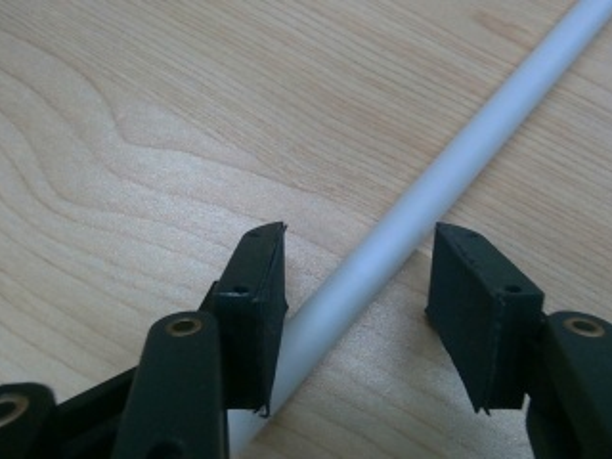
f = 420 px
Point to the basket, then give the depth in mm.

No basket in view.

Give the pixel coordinates of a tube.

column 454, row 163

Say the depth of the spot at pixel column 492, row 197. In mm, please.

120 mm.

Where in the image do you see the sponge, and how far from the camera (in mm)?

Can't see any sponge.

Estimate the distance between the camera and the spot at pixel column 37, row 251. In mm, please.

118 mm.

